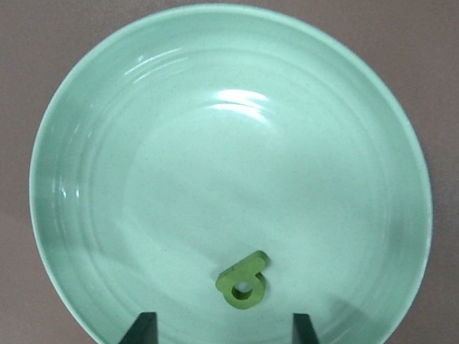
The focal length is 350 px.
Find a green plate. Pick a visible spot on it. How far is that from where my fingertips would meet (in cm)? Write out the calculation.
Where the fingertips would meet: at (223, 342), depth ≈ 16.4 cm
Green plate: at (98, 125), depth ≈ 18.2 cm
Ahead = object depth − fingertip depth = 18.2 − 16.4 = 1.8 cm
Right of the fingertips ≈ -6.6 cm
Down from the fingertips ≈ -10.6 cm
Total distance = √(ahead² + right² + down²) = √(1.8² + (-6.6)² + (-10.6)²) = 12.6 cm
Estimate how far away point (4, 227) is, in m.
0.222
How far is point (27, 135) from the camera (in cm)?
20.3
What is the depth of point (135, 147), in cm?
18.7
